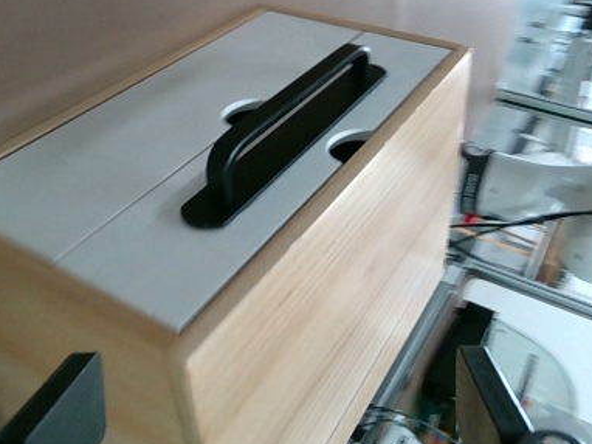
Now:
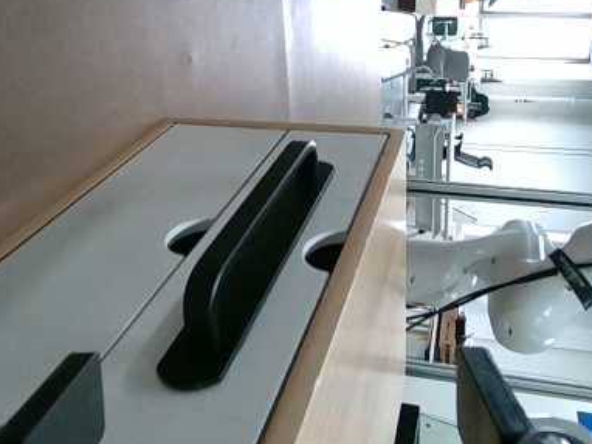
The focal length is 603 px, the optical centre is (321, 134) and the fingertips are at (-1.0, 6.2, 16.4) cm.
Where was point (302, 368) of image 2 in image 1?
[287, 232]
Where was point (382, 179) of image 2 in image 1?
[425, 91]
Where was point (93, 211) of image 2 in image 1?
[176, 78]
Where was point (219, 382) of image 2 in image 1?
[222, 227]
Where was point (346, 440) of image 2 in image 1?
[336, 297]
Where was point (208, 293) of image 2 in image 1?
[225, 159]
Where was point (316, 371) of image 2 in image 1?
[297, 236]
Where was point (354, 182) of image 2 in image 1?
[399, 89]
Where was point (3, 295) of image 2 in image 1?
[94, 132]
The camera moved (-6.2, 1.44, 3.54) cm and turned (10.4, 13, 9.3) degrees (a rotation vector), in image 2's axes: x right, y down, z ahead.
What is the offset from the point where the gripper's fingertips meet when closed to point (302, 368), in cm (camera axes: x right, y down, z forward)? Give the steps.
Same point in image 1: (287, 232)
Lens distortion: small
Corrected for the turn = (287, 232) rotated by (-10.4, -13, -9.3) degrees = (168, 372)
Parallax in x = 168 − 302 = -134 px
Pixels from centre = 168 − 321 = -153 px
Depth = (focal length × move right − pixels from centre × move ahead) ÷ parallax = (603 × (-6.2) − (-153) × 3.54) ÷ (-134) = (-3738.6 − (-541.62)) ÷ (-134) = -3196.98 ÷ (-134) = 23.9 cm
Right of the camera = (x − centre x) × depth ÷ focal length = (302 − 321) × 23.9 ÷ 603 = -0.8 cm
Down from the camera = (y − centre y) × depth ÷ focal length = (368 − 134) × 23.9 ÷ 603 = 9.3 cm
From the fingertips = (right, down, depth) − fingertips = (-0.8, 9.3, 23.9) − (-1.0, 6.2, 16.4) = (0.2, 3.1, 7.5) cm
Between the fingers? no
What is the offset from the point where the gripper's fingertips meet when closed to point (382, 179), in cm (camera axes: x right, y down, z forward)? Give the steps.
Same point in image 1: (425, 91)
Lens distortion: small
Corrected for the turn = (425, 91) rotated by (-10.4, -13, -9.3) degrees = (288, 196)
Parallax in x = 288 − 382 = -94 px
Pixels from centre = 288 − 321 = -33 px
Depth = (focal length × move right − pixels from centre × move ahead) ÷ parallax = (603 × (-6.2) − (-33) × 3.54) ÷ (-94) = (-3738.6 − (-116.82)) ÷ (-94) = -3621.78 ÷ (-94) = 38.5 cm
Right of the camera = (x − centre x) × depth ÷ focal length = (382 − 321) × 38.5 ÷ 603 = 3.9 cm
Down from the camera = (y − centre y) × depth ÷ focal length = (179 − 134) × 38.5 ÷ 603 = 2.9 cm
From the fingertips = (right, down, depth) − fingertips = (3.9, 2.9, 38.5) − (-1.0, 6.2, 16.4) = (4.9, -3.3, 22.1) cm
Between the fingers? no
